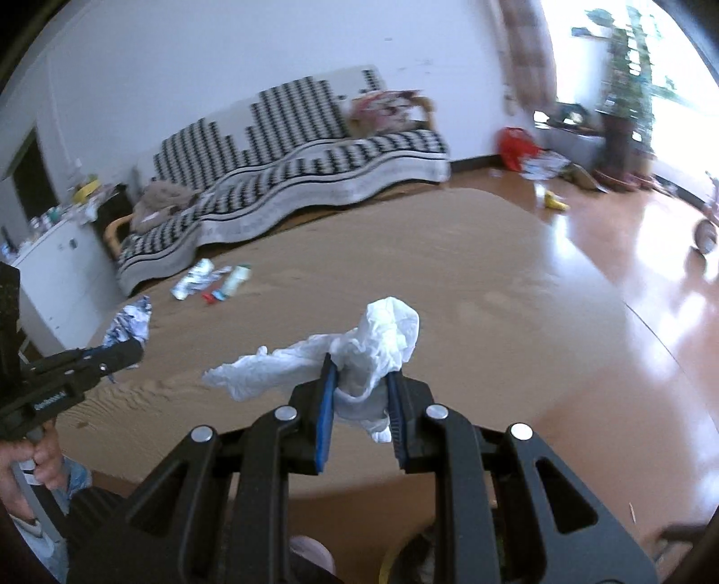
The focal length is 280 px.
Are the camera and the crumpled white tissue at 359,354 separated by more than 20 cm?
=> no
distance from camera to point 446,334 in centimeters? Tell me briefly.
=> It's about 29.8 cm away.
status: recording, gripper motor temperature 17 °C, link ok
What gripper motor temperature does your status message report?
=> 17 °C
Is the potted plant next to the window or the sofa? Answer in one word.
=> Window
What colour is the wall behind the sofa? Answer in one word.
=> White
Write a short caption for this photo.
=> Gripper holding crumpled tissue in living room
